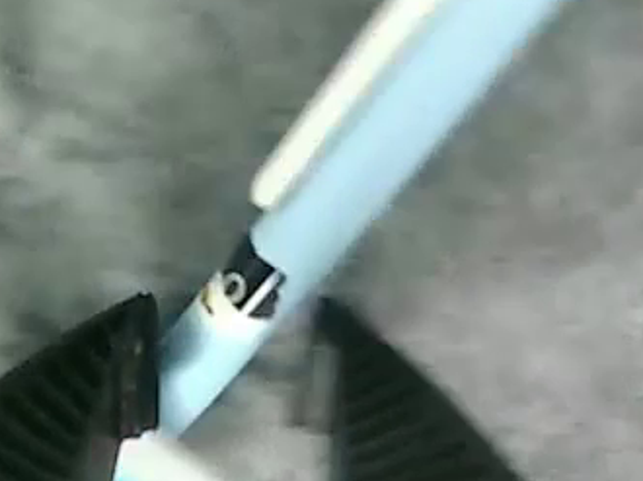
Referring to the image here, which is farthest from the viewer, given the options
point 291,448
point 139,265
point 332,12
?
point 291,448

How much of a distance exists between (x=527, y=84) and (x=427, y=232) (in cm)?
2.3

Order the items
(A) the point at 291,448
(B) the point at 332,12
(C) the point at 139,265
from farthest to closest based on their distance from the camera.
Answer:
(A) the point at 291,448 → (C) the point at 139,265 → (B) the point at 332,12

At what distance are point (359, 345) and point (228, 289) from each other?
1.9cm

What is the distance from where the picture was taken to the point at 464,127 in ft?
0.36

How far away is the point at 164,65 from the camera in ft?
0.33

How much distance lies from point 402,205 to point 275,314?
0.071ft

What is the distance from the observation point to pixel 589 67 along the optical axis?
0.10m

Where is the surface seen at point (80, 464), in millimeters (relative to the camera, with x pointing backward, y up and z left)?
(-97, -25, 27)

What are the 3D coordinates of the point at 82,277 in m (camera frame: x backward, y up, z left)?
(-0.120, -0.005, 0.033)

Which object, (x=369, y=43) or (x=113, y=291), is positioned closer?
(x=369, y=43)

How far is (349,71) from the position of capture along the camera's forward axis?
10.1cm

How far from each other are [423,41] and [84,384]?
0.06 m

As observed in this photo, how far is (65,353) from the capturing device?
4.32 inches

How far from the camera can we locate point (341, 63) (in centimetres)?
10.3

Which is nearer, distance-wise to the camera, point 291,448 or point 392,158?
point 392,158

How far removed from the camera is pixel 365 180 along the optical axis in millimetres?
106

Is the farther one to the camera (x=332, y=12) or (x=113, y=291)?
(x=113, y=291)

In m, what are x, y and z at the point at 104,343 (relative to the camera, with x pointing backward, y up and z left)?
(-0.114, -0.014, 0.028)

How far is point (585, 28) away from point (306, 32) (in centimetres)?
3.1

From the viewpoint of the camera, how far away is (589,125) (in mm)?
109

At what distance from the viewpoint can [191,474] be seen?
0.444 feet
